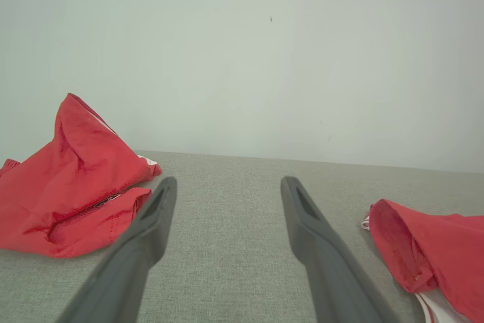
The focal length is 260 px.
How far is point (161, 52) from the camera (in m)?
0.559
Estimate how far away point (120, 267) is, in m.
0.068
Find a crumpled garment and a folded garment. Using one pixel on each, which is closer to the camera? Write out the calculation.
Crumpled garment: at (65, 188), depth ~ 27.3 cm
Folded garment: at (476, 263), depth ~ 21.9 cm
Comparison: 21.9 < 27.3
Closer: folded garment
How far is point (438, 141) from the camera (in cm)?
64.6
